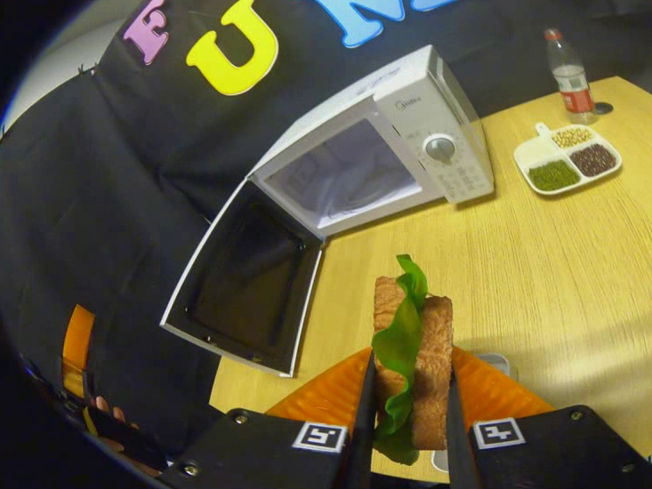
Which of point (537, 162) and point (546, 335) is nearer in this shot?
point (546, 335)

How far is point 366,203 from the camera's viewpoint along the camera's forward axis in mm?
553

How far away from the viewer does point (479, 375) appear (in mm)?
98

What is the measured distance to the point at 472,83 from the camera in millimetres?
501

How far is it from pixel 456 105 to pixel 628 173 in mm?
281

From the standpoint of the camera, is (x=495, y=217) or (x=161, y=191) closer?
(x=495, y=217)

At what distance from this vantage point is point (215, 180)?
98.8cm

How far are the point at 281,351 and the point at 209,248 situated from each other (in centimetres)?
21.6

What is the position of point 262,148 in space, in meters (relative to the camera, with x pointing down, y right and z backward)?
(-0.325, -0.210, -0.831)

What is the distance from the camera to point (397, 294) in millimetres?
131

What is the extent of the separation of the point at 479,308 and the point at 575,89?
0.44 m

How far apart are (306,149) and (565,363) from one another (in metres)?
0.47

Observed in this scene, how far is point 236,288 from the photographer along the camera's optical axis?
43.5 cm

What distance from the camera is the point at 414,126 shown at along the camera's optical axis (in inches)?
12.96

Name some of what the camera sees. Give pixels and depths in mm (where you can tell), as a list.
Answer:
- small white rectangular dish [498,364]
- pale wood counter [632,260]: 171 mm

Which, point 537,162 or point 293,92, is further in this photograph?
point 293,92

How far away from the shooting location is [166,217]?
1141 millimetres

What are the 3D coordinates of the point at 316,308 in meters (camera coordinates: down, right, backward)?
(0.132, -0.022, -0.518)
